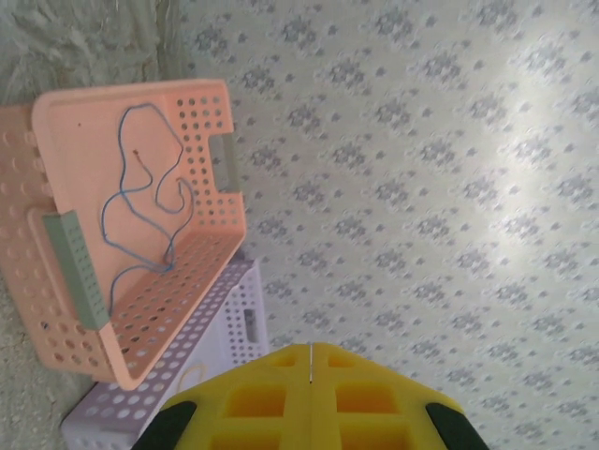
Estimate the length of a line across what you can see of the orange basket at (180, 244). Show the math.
Actual size ≈ 21.4 cm
Opposite edges: (109, 87), (135, 387)
Apparent size = √((135 - 109)² + (387 - 87)²) = 301 px
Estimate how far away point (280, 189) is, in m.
0.593
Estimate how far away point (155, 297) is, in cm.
37.8
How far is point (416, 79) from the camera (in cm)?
50.8
